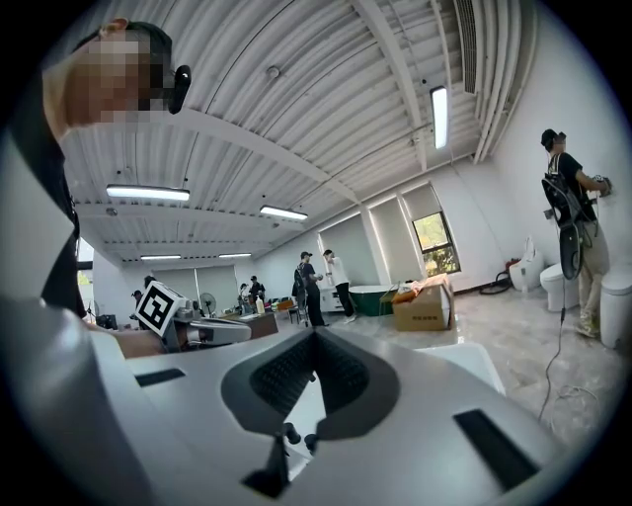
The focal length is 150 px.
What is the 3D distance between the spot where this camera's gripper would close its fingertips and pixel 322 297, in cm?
386.5

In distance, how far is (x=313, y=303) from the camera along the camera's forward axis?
295.8 cm

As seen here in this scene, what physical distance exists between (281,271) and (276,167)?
3.857 meters

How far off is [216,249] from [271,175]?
349.1 cm

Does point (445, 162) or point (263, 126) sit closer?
point (263, 126)

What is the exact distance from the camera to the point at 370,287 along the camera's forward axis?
11.067ft

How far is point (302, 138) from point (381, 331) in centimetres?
308.3

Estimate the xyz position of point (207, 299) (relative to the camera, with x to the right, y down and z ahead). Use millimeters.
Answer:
(-3789, 1552, 4292)

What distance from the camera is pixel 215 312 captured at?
4327 mm

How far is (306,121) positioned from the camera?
4.669ft

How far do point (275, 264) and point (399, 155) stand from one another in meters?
5.016

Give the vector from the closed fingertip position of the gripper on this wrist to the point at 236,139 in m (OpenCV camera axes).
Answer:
(-0.898, -1.306, 1.172)

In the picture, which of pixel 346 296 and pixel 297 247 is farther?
pixel 297 247

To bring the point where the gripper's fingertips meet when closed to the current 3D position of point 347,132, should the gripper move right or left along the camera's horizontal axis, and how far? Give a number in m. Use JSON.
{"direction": "right", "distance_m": 0.386}

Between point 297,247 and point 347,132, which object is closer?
point 347,132

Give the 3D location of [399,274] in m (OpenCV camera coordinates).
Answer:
(1.880, 0.468, 3.257)

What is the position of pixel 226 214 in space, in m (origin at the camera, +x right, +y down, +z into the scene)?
(-1.953, -0.831, 2.811)

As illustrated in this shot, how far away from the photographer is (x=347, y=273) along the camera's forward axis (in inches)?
158.79

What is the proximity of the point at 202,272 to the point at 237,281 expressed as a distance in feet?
4.146

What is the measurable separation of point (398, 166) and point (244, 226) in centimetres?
390.8

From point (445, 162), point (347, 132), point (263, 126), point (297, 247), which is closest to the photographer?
point (263, 126)

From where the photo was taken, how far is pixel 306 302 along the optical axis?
2.960 m

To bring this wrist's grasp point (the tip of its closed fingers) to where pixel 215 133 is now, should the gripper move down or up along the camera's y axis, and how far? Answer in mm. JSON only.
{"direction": "up", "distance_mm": 1280}

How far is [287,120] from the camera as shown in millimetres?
1361

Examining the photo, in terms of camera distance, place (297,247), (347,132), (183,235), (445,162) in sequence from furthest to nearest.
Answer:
1. (297,247)
2. (183,235)
3. (445,162)
4. (347,132)

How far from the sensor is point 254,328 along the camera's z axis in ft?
6.087

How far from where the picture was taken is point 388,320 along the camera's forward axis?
2.515m
